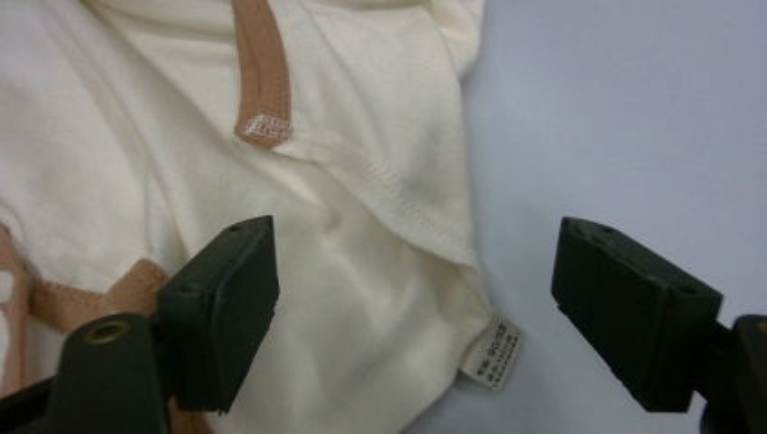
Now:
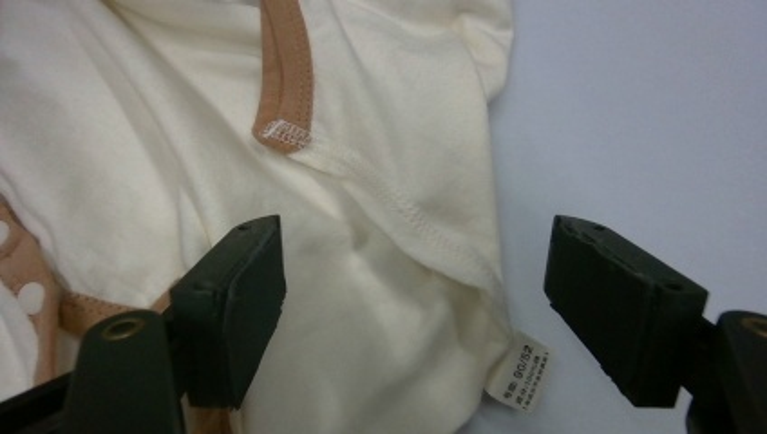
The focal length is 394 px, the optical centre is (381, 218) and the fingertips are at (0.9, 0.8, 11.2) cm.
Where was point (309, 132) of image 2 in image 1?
[290, 122]
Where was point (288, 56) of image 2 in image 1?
[261, 50]
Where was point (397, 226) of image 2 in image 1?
[382, 204]
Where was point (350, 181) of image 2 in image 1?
[334, 165]
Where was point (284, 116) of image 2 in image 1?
[264, 110]
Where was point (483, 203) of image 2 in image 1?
[459, 183]
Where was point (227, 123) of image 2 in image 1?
[197, 110]
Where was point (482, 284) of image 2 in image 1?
[470, 263]
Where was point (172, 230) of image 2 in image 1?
[142, 215]
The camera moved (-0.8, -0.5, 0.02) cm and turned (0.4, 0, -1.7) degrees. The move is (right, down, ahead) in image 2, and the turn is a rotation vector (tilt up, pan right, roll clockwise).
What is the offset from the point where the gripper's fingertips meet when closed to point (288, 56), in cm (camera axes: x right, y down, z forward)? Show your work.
In image 1: (261, 50)
Lens distortion: small
Corrected for the turn = (261, 50) rotated by (-0.4, 0, 1.7) degrees = (266, 50)
Disparity in x = 266 - 288 = -22 px
Pixels from centre = 266 - 381 = -115 px
Depth = (focal length * move right - pixels from centre * move ahead) / disparity = (394 * (-0.8) - (-115) * 0.02) / (-22) = (-315.2 - (-2.3)) / (-22) = -312.9 / (-22) = 14.2 cm
Right of the camera = (x - centre x) * depth / focal length = (288 - 381) * 14.2 / 394 = -3.4 cm
Down from the camera = (y - centre y) * depth / focal length = (56 - 218) * 14.2 / 394 = -5.8 cm
From the fingertips = (right, down, depth) - fingertips = (-3.4, -5.8, 14.2) - (0.9, 0.8, 11.2) = (-4.3, -6.6, 3.0) cm
Between the fingers? no
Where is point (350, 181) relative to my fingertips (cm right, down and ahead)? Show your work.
In image 1: (334, 165)
Lens distortion: small
Corrected for the turn = (334, 165) rotated by (-0.4, 0, 1.7) degrees = (336, 166)
Disparity in y = 166 - 181 = -15 px
Pixels from centre = 166 - 218 = -52 px
Depth = (focal length * move down - pixels from centre * move ahead) / disparity = (394 * (-0.5) - (-52) * 0.02) / (-15) = (-197 - (-1.04)) / (-15) = -195.96 / (-15) = 13.1 cm
Right of the camera = (x - centre x) * depth / focal length = (350 - 381) * 13.1 / 394 = -1.0 cm
Down from the camera = (y - centre y) * depth / focal length = (181 - 218) * 13.1 / 394 = -1.2 cm
From the fingertips = (right, down, depth) - fingertips = (-1.0, -1.2, 13.1) - (0.9, 0.8, 11.2) = (-1.9, -2.0, 1.9) cm
Between the fingers? no
